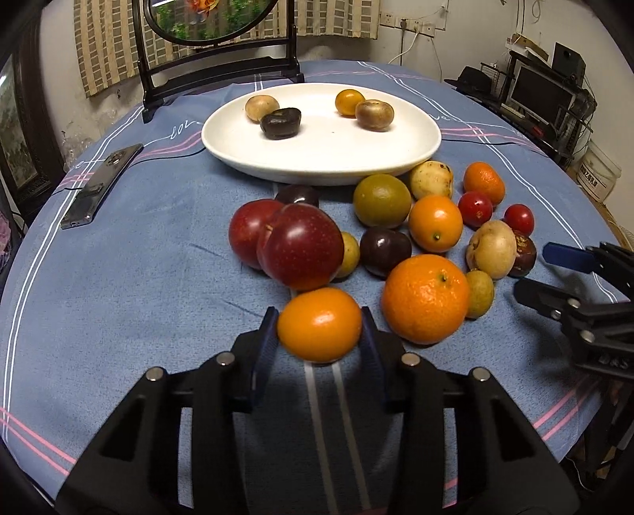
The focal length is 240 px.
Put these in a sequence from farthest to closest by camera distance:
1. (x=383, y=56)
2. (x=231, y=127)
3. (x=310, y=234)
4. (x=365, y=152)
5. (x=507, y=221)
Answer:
1. (x=383, y=56)
2. (x=231, y=127)
3. (x=365, y=152)
4. (x=507, y=221)
5. (x=310, y=234)

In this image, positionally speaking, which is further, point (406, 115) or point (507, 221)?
point (406, 115)

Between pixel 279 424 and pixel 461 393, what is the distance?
0.077m

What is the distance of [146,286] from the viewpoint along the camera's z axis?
13.4 centimetres

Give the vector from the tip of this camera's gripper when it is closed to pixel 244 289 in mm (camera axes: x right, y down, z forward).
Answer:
(-41, -12, 5)

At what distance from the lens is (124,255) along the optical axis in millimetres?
149

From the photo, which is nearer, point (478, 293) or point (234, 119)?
point (478, 293)

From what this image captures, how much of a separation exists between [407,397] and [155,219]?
0.694 ft

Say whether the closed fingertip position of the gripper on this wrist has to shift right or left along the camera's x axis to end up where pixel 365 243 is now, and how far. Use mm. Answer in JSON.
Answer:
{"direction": "right", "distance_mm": 27}

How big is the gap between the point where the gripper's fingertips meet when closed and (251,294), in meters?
0.039

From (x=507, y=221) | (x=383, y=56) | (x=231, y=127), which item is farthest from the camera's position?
(x=383, y=56)

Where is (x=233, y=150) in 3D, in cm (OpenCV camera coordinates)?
(-8.2, -9.9, 21.6)

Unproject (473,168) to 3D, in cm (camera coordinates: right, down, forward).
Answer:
(14.1, -7.5, 17.8)

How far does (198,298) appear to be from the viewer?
131 mm

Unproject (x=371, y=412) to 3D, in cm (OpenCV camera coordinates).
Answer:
(2.5, 7.4, 9.2)

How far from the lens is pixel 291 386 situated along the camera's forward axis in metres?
0.102

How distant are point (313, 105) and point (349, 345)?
0.316m

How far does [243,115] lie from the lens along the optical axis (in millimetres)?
263

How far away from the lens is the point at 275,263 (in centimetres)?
10.1

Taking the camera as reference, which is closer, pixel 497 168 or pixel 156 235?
pixel 156 235

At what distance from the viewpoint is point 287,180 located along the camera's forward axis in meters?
0.169

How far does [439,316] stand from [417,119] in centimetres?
25.0

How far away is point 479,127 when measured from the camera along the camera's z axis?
0.989 ft

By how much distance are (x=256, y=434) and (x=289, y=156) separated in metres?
0.217

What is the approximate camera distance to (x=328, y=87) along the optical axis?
304mm

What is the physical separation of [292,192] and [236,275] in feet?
0.208

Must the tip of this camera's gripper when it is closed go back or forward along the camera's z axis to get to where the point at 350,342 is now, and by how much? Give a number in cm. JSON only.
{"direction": "back", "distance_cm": 3.2}
